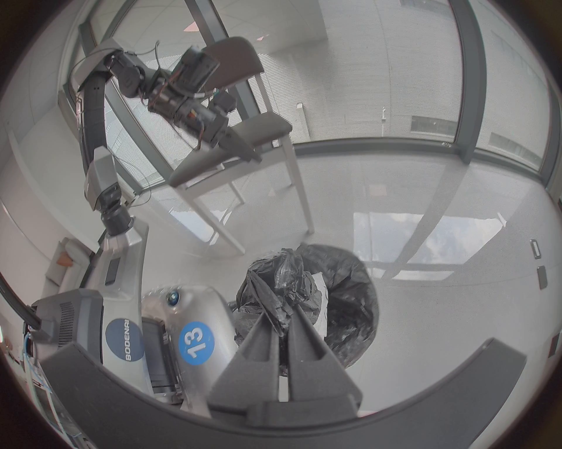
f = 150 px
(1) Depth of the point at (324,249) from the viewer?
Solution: Approximately 30.4 centimeters
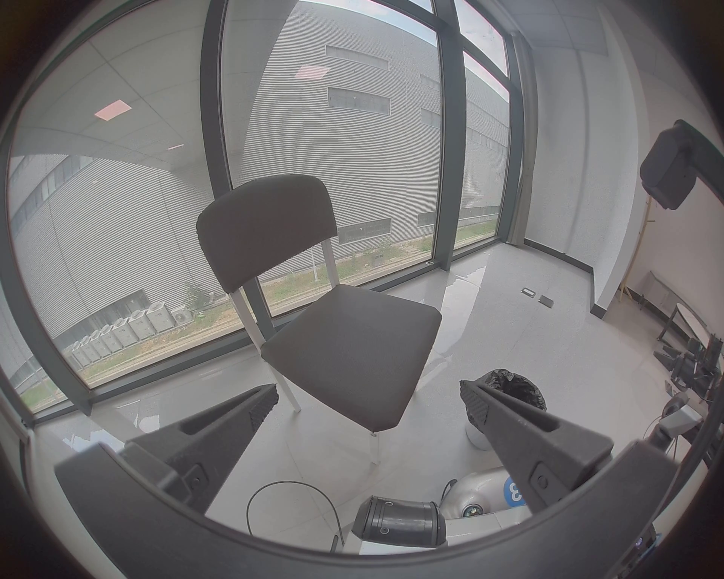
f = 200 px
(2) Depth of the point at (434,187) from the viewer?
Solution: Approximately 137.4 centimeters
